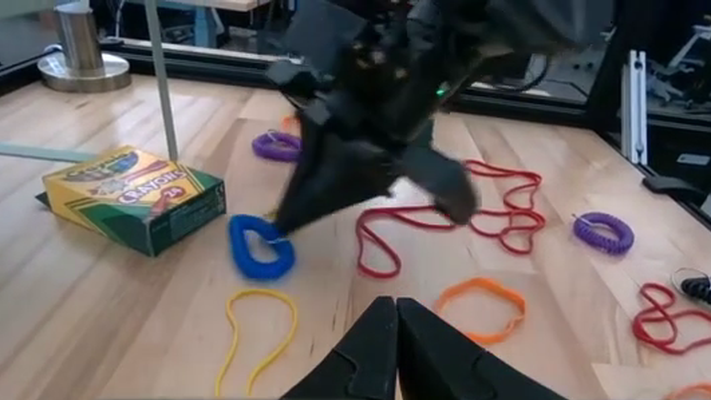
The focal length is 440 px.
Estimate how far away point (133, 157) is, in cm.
32.4
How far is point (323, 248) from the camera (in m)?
0.309
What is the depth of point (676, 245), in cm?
37.0
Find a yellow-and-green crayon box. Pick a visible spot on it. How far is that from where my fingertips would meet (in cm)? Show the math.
Where the fingertips would meet: at (397, 320), depth ≈ 11.0 cm
Yellow-and-green crayon box: at (134, 195), depth ≈ 28.1 cm
Forward = object depth − fingertip depth = 28.1 − 11.0 = 17.1 cm
Right of the fingertips ≈ -15.5 cm
Down from the fingertips ≈ -5.1 cm
Straight-line distance = √(forward² + right² + down²) = √(17.1² + (-15.5)² + (-5.1)²) = 23.6 cm
